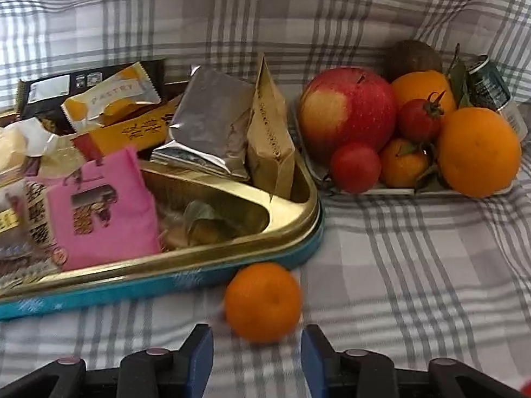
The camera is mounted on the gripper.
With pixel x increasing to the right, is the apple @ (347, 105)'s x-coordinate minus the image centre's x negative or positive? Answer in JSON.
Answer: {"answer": "positive"}
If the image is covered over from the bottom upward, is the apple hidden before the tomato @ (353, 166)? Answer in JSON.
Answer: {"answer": "no"}
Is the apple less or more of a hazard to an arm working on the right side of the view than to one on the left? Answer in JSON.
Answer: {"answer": "more"}
